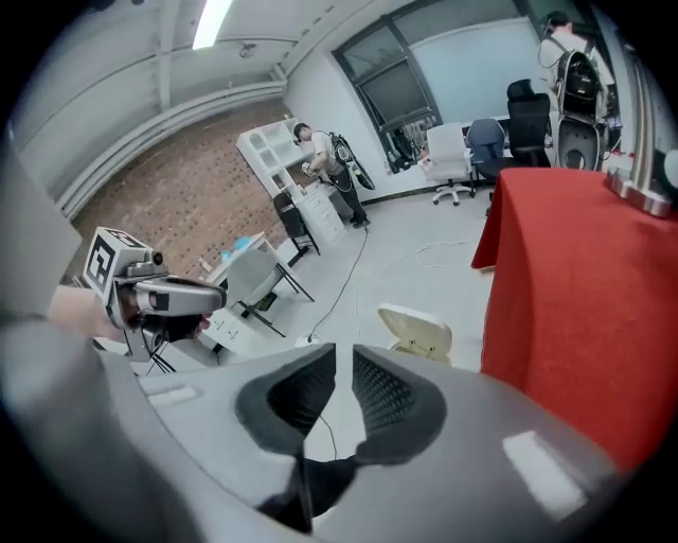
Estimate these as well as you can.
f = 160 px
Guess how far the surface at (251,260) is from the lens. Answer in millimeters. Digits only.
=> 1030
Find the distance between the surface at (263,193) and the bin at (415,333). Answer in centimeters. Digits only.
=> 243.9
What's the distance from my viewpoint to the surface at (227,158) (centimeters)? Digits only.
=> 159.4
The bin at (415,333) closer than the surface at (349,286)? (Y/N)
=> Y.
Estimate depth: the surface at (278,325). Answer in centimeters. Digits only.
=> 151.3
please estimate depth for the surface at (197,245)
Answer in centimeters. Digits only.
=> 150.8
